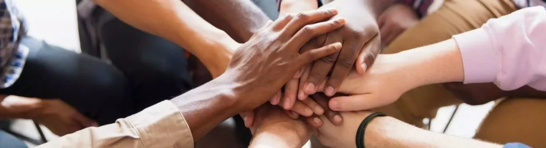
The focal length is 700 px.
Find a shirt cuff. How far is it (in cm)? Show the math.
Location: (478, 56)
Edges: (471, 30), (485, 82)
Apparent size = √((485 - 471)² + (82 - 30)²) = 54 px
Physical size ≈ 9.5 cm
Distance from the camera = focal length × physical size / apparent size = 700 × 9.5 / 54 = 123.1 cm
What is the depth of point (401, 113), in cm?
137.5
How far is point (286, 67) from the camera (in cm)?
126.7
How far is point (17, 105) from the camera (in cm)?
145.1
